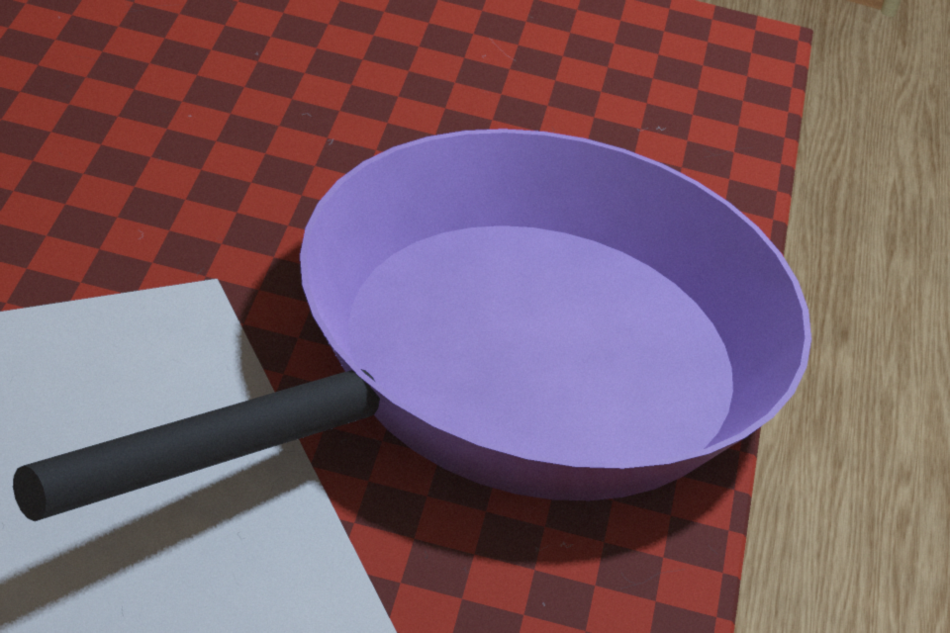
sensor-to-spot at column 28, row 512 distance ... 31 in
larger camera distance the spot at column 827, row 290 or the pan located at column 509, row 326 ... the spot at column 827, row 290
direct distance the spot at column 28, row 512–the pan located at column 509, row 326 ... 11 in
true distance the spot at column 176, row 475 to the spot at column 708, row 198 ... 13 in
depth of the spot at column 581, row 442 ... 37 in
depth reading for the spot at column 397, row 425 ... 36 in
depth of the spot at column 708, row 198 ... 41 in
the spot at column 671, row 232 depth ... 41 in
